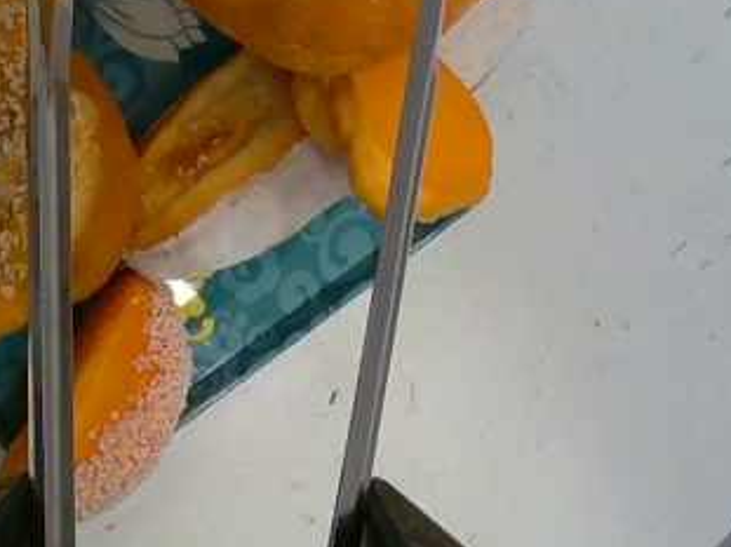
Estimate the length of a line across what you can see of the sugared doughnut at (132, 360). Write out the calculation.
True span ≈ 8.4 cm
Edges: (131, 273), (131, 487)
Span in the image = 487 - 273 = 214 px
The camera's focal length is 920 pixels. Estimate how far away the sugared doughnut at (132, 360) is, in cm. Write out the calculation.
Distance = focal length · true span / span in the image = 920 · 8.4 / 214 = 36.1 cm
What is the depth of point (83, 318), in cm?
36.4
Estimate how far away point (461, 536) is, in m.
0.51
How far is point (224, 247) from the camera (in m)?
0.34
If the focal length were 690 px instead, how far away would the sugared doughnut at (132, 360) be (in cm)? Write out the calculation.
Distance = focal length · true span / span in the image = 690 · 8.4 / 214 = 27.1 cm
